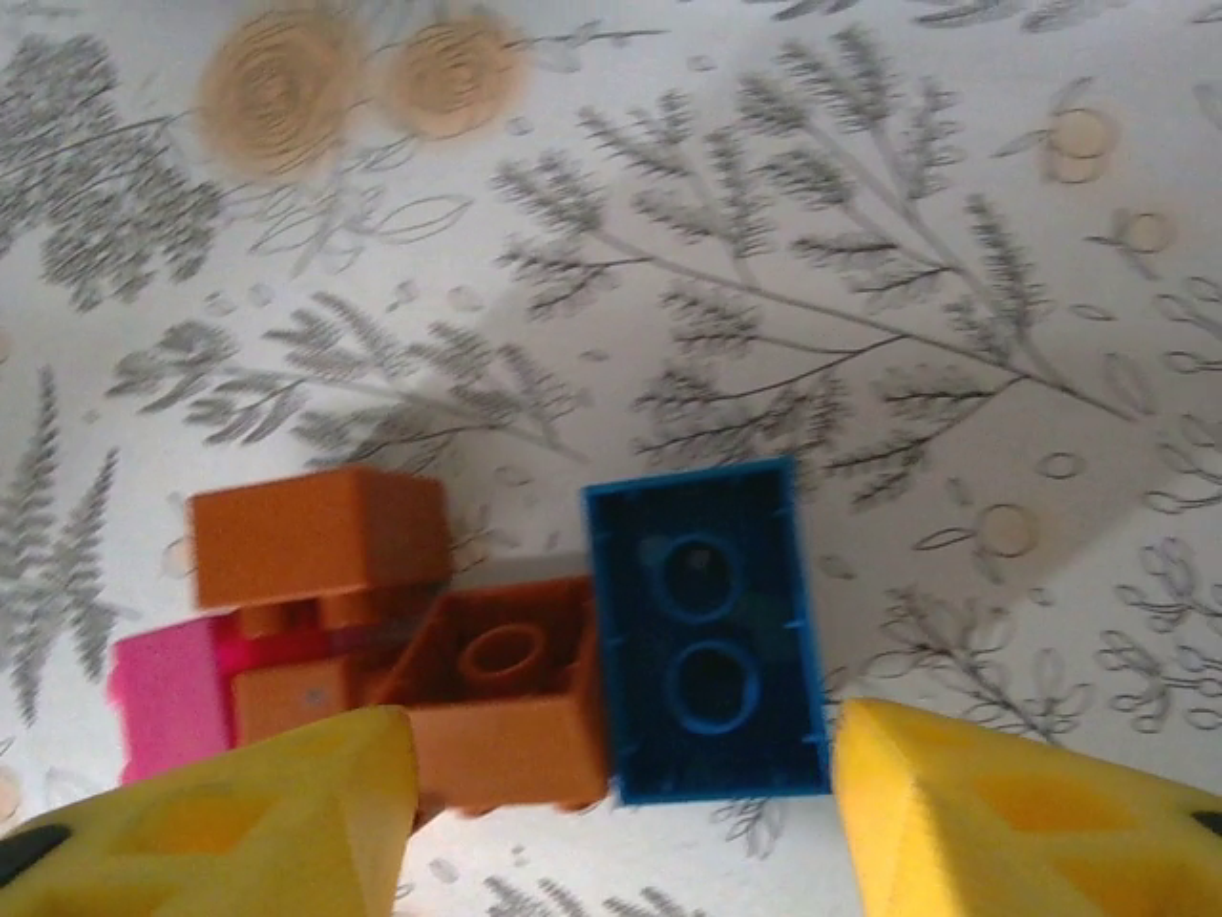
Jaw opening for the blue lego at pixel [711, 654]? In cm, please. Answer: 3.1 cm, roughly.
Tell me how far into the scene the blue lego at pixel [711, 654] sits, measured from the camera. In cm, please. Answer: Its depth is about 11.3 cm.
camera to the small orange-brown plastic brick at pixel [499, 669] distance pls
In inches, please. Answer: It's roughly 4.6 in from the lens.
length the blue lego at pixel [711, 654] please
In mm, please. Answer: My estimate is 47 mm.
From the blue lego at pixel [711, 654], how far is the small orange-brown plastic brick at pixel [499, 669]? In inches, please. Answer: Approximately 1.3 in.
